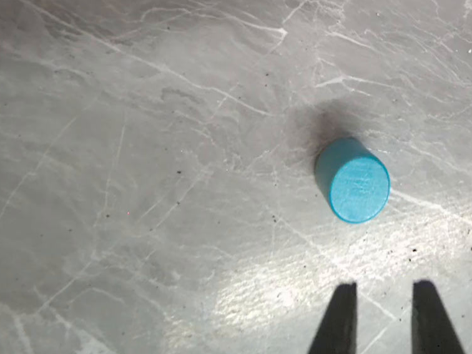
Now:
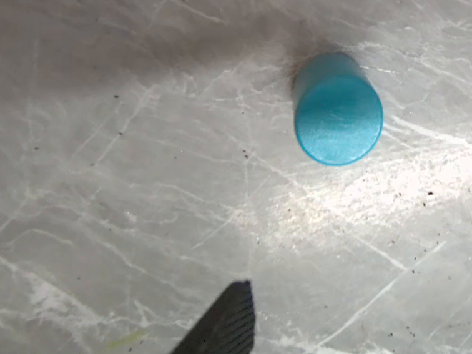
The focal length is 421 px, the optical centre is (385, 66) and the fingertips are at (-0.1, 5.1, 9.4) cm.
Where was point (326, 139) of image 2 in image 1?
[350, 202]
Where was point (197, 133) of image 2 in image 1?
[238, 202]
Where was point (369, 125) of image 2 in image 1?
[380, 191]
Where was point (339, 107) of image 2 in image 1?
[360, 178]
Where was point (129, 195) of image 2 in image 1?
[177, 255]
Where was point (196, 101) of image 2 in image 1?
[241, 176]
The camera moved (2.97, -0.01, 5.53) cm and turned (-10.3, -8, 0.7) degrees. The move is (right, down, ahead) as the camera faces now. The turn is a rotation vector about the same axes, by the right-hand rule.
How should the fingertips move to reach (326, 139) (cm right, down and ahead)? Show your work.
Same point in image 1: (350, 202)
Lens distortion: small
Without the rotation = (350, 202) rotated by (10.3, 8, -0.7) degrees = (410, 122)
Shift in x = 410 - 326 = 84 px
Pixels from centre = 410 - 385 = 25 px
Depth = (focal length · move right - pixels from centre · move ahead) / shift = (421 · 2.97 - 25 · 5.53) / 84 = (1250.37 - 138.25) / 84 = 1112.12 / 84 = 13.2 cm
Right of the camera ≈ -1.9 cm
Down from the camera ≈ 2.1 cm
From the fingertips = (right, down, depth) - fingertips = (-1.9, 2.1, 13.2) - (-0.1, 5.1, 9.4) = (-1.8, -3.0, 3.8) cm
Would the fingertips close on that exact spot? no
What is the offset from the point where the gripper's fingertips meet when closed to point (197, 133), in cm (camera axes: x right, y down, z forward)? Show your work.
Same point in image 1: (238, 202)
Lens distortion: small
Without the rotation = (238, 202) rotated by (10.3, 8, -0.7) degrees = (307, 120)
Shift in x = 307 - 197 = 110 px
Pixels from centre = 307 - 385 = -78 px
Depth = (focal length · move right - pixels from centre · move ahead) / shift = (421 · 2.97 - (-78) · 5.53) / 110 = (1250.37 - (-431.34)) / 110 = 1681.71 / 110 = 15.3 cm
Right of the camera = (x - centre x) · depth / focal length = (197 - 385) · 15.3 / 421 = -6.8 cm
Down from the camera = (y - centre y) · depth / focal length = (133 - 66) · 15.3 / 421 = 2.4 cm
From the fingertips = (right, down, depth) - fingertips = (-6.8, 2.4, 15.3) - (-0.1, 5.1, 9.4) = (-6.7, -2.7, 5.9) cm
Would the fingertips close on that exact spot? no
